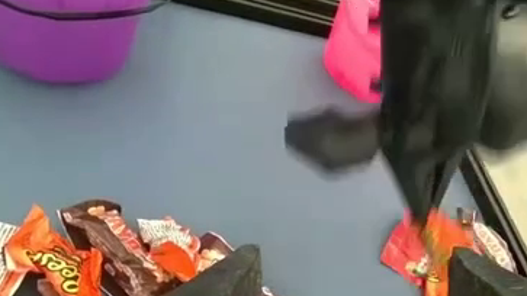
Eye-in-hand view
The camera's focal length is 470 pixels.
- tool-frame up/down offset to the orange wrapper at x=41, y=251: 8 cm down
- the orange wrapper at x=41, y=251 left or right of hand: left
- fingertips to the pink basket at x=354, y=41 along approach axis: 42 cm
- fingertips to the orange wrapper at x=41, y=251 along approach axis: 14 cm
